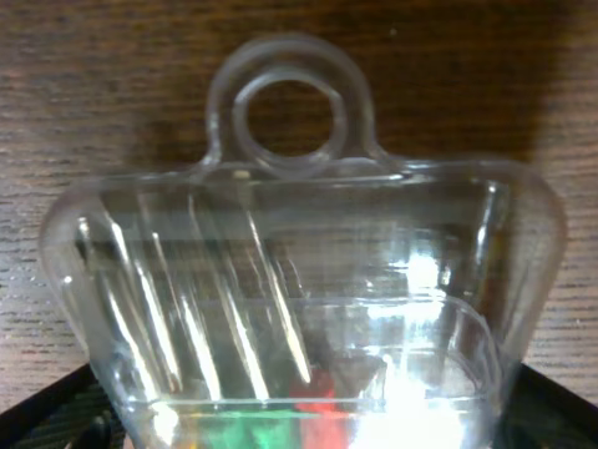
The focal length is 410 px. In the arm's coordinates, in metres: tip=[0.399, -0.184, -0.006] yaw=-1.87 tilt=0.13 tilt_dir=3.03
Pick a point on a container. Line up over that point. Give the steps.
Container: at (302, 293)
Where the gripper would land: (304, 363)
Error right in the picture: about -0.001 m
Error up in the picture: about 0.028 m
Picture right, in the arm's axes = (cos(yaw), sin(yaw)) = (cos(-1.87), sin(-1.87)) = (-0.295, -0.956)
Picture up, in the arm's axes = (-sin(yaw), cos(yaw)) = (0.956, -0.295)
Move = error right * picture right + error up * picture up = -0.001 * (-0.295, -0.956) + 0.028 * (0.956, -0.295) = (0.027, -0.007) m
Target = tip + move = (0.399, -0.184) + (0.027, -0.007) = (0.426, -0.191) m
Length of the move = sqrt(0.027^2 + (-0.007)^2) = 0.028 m
Lined up before the move (within 0.02 m)? 0.028 >= 0.02, so no
